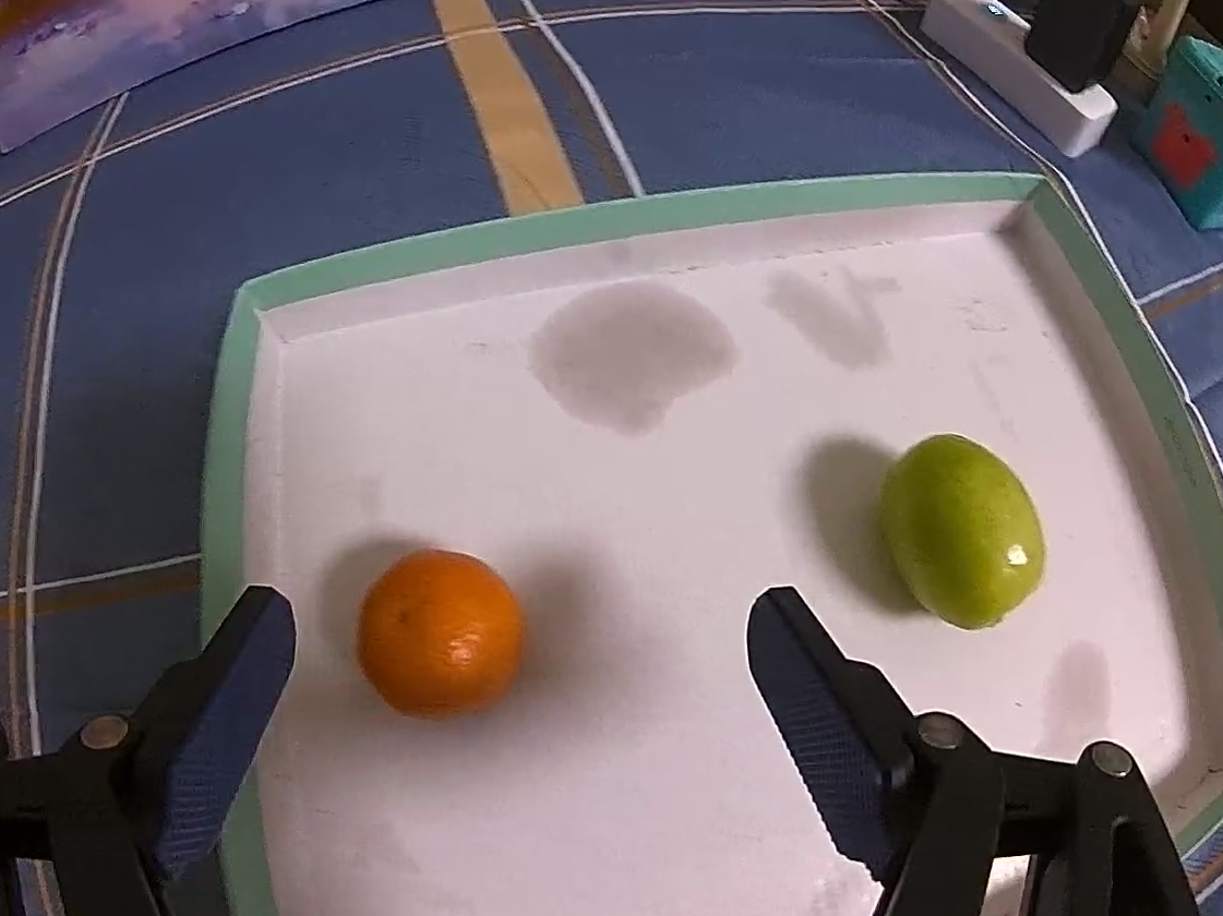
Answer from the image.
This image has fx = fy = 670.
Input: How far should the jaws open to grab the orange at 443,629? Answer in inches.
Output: 1.4 in.
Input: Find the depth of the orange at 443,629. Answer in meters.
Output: 0.130 m.
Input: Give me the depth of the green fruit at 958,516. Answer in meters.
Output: 0.126 m.
